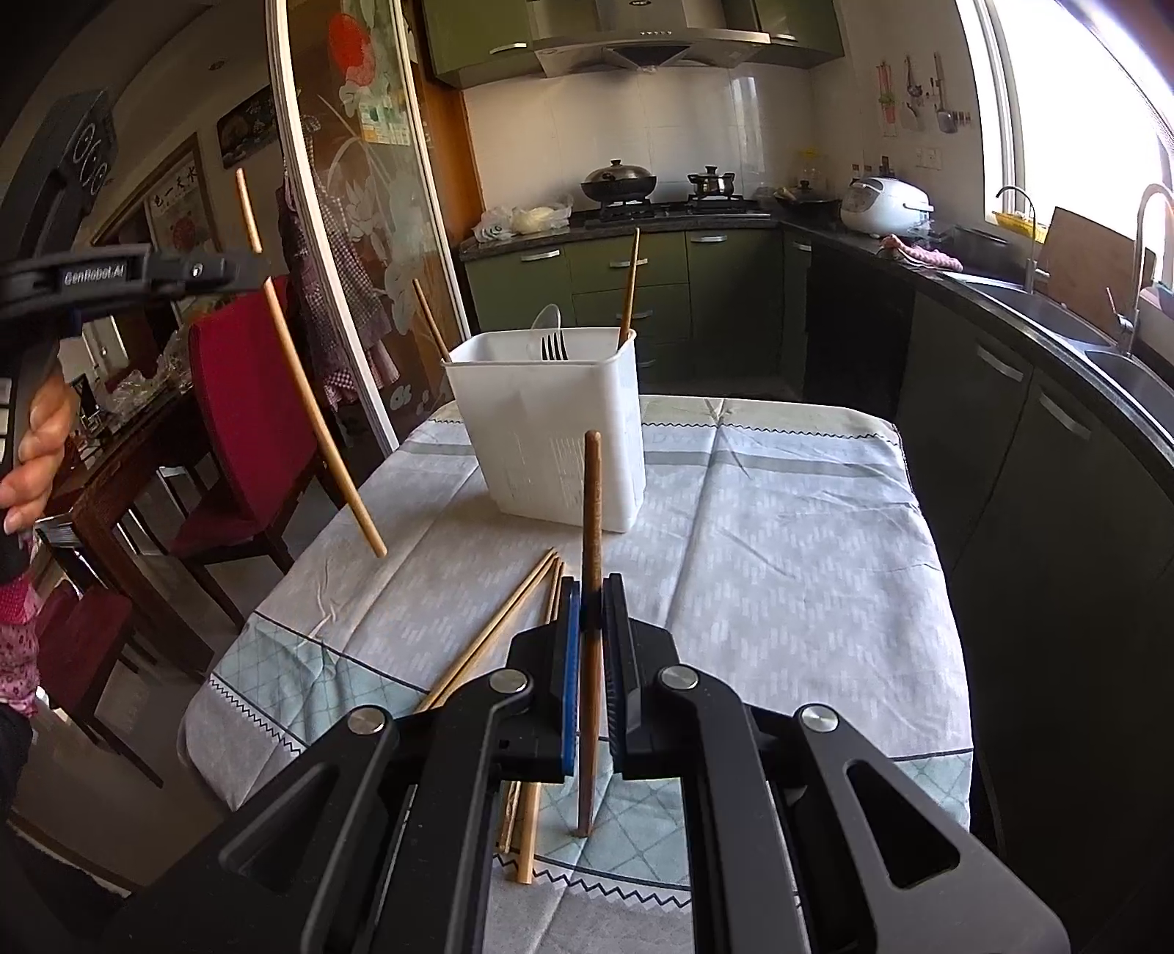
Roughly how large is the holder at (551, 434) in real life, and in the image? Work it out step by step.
Real size ≈ 16.5 cm
Opposite edges: (538, 329), (552, 521)
Apparent size = √((552 − 538)² + (521 − 329)²) = 193 px
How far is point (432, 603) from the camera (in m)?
0.350
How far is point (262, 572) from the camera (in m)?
1.484
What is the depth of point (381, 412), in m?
1.023
